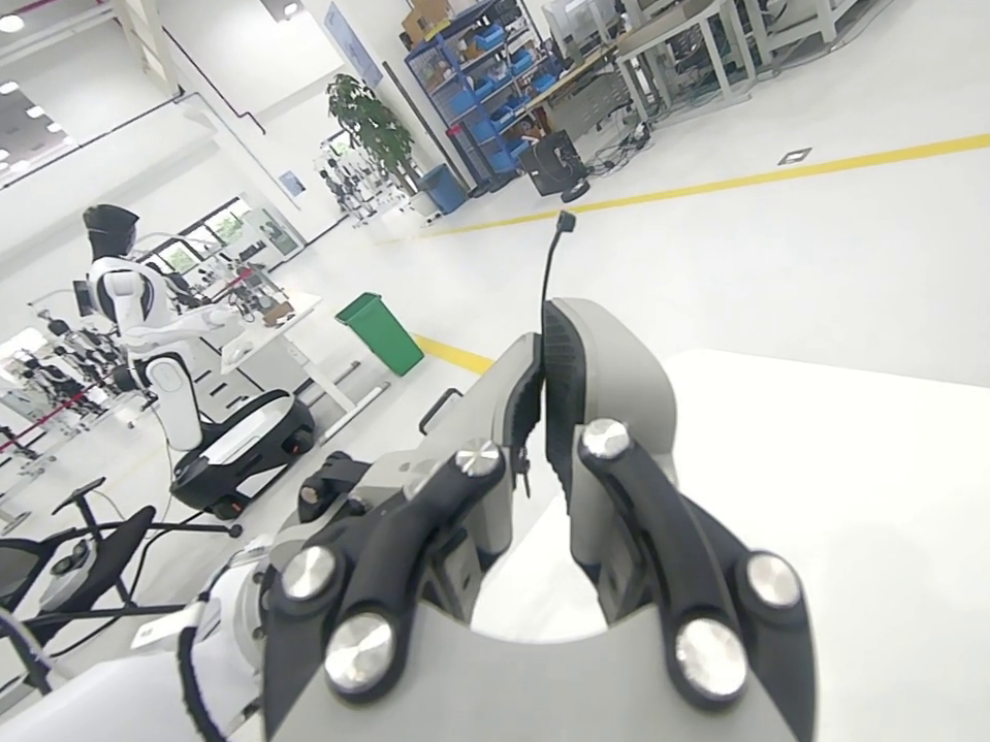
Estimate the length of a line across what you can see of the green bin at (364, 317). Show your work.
Physical size: about 48.8 cm
Edges: (353, 301), (411, 367)
Size in pixels = sqrt((411 - 353)^2 + (367 - 301)^2) = 88 px
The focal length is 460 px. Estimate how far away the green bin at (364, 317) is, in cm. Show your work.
Distance = focal length * physical size / size in pixels = 460 * 48.8 / 88 = 255.1 cm
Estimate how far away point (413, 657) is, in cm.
5.8
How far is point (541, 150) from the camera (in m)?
3.763
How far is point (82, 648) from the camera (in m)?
2.276
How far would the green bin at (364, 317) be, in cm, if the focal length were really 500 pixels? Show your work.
Distance = focal length * physical size / size in pixels = 500 * 48.8 / 88 = 277.3 cm
